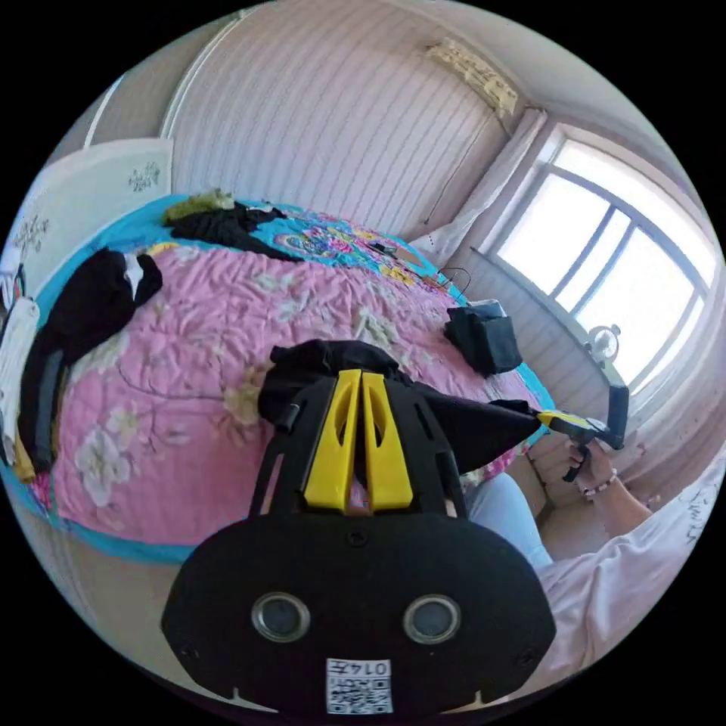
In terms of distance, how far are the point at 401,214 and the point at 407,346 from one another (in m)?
2.59

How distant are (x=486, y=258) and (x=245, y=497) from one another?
11.085ft

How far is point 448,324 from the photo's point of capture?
46.01 inches

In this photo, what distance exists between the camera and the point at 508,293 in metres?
2.25

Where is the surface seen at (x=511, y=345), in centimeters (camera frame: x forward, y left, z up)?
(105.4, -83.8, 14.4)

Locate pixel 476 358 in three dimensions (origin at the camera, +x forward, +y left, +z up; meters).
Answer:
(1.016, -0.574, 0.063)

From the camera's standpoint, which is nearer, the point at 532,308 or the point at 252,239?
the point at 252,239

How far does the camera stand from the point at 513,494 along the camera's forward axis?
1.967 feet

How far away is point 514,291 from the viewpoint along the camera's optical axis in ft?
7.14

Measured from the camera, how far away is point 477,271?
101.98 inches

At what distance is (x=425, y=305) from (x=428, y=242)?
1.95 m

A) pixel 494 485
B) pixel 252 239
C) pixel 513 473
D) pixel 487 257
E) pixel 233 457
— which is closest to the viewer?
pixel 233 457

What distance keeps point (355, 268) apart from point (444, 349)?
2.572ft

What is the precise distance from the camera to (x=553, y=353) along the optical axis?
179.5cm

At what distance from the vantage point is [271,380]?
0.51m

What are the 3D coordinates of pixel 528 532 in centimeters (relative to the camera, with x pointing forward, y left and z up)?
(44.0, -52.4, -52.2)

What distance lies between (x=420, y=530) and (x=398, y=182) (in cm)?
322.0

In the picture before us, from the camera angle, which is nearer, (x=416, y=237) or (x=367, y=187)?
(x=367, y=187)

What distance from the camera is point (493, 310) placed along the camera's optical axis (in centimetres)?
113.2

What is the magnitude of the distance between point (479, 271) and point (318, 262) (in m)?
2.49

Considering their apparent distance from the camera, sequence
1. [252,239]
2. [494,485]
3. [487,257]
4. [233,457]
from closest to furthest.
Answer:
[233,457] < [494,485] < [252,239] < [487,257]

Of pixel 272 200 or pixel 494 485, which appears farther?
pixel 272 200

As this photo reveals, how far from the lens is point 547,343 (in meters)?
1.86
